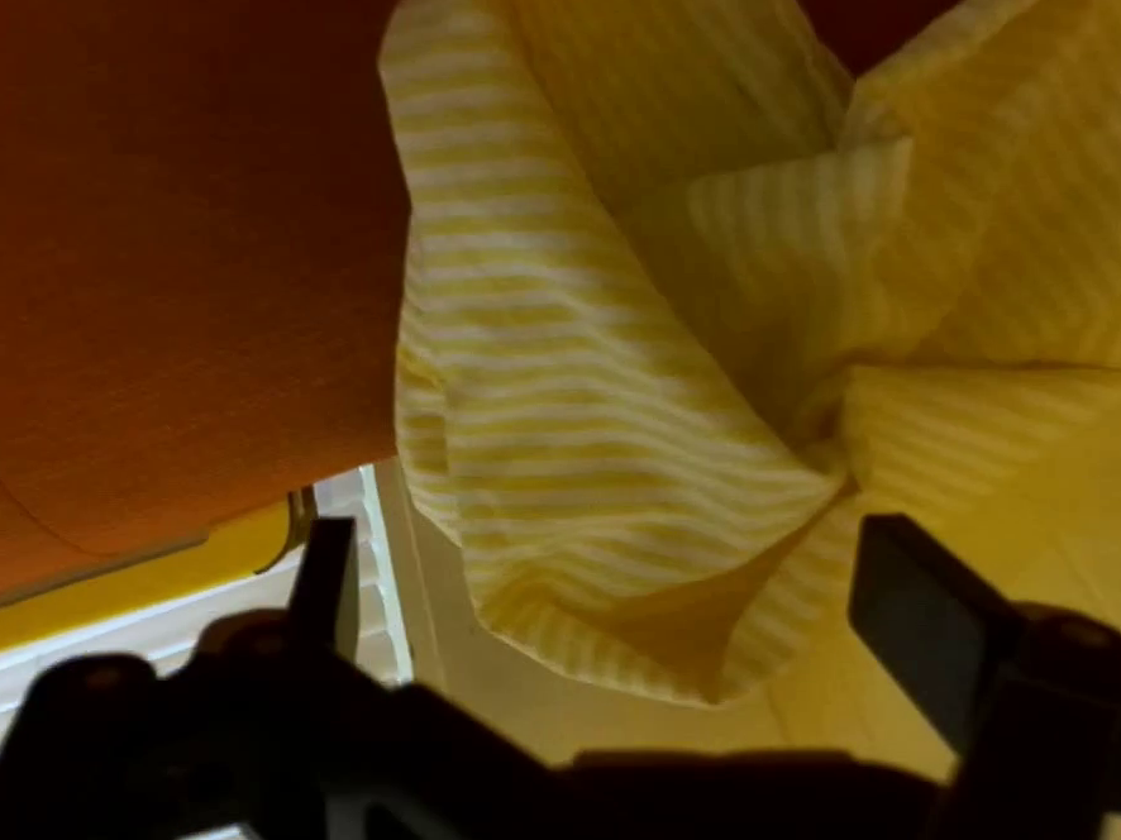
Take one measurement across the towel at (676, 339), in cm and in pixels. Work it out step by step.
Actual span ≈ 19.8 cm
Edge pixels: (399, 339), (1106, 339)
Apparent span = 1106 - 399 = 707 px
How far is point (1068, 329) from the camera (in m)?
0.259
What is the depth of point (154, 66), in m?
0.302
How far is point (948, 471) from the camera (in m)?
0.243
